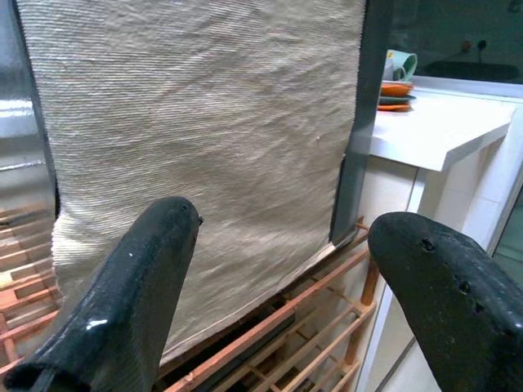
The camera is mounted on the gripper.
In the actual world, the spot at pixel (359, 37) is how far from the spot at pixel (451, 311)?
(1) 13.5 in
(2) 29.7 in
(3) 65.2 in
1
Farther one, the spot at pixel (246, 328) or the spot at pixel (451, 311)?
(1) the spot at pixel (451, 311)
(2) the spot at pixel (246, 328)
2
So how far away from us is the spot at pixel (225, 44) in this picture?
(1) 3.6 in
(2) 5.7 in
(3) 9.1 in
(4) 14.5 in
3
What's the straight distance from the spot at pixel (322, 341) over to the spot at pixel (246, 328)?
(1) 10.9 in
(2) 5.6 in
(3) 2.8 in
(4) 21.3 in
1
